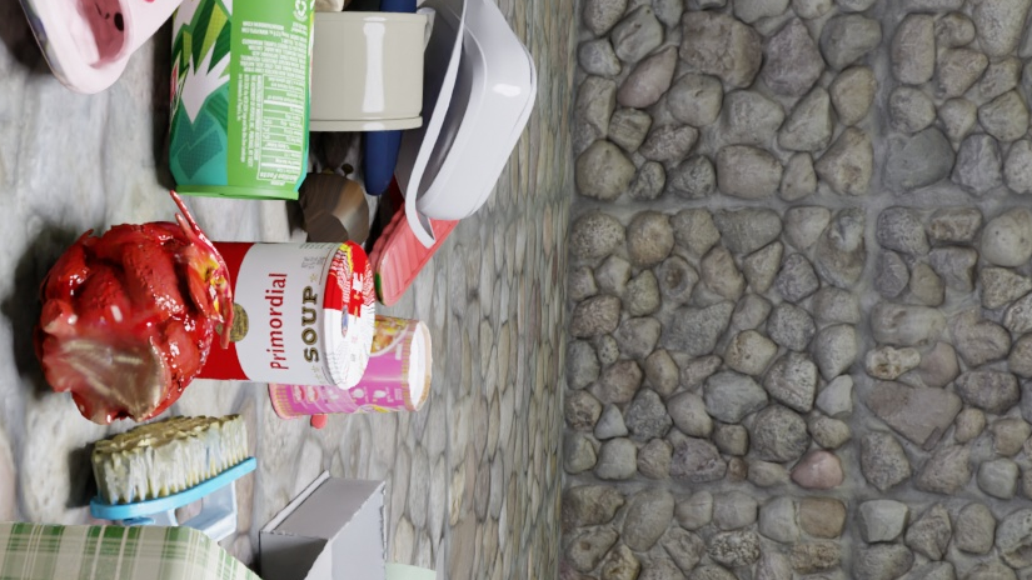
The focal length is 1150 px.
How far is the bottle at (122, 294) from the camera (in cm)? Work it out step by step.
Opposite edges: (45, 378), (218, 250)
Physical size across the view ≈ 10.7 cm
Size in the image = sqrt((218 - 45)^2 + (378 - 250)^2) = 215 px
Depth = focal length * physical size / size in the image = 1150 * 10.7 / 215 = 57.2 cm
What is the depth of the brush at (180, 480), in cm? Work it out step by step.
Opposite edges: (91, 465), (257, 465)
Physical size across the view ≈ 9.3 cm
Size in the image = 257 - 91 = 166 px
Depth = focal length * physical size / size in the image = 1150 * 9.3 / 166 = 64.4 cm
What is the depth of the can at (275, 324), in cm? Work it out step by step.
Opposite edges: (212, 335), (373, 335)
Physical size across the view ≈ 9.7 cm
Size in the image = 373 - 212 = 161 px
Depth = focal length * physical size / size in the image = 1150 * 9.7 / 161 = 69.3 cm
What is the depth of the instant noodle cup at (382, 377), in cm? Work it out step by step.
Opposite edges: (267, 386), (433, 360)
Physical size across the view ≈ 13.1 cm
Size in the image = sqrt((433 - 267)^2 + (386 - 360)^2) = 168 px
Depth = focal length * physical size / size in the image = 1150 * 13.1 / 168 = 89.7 cm
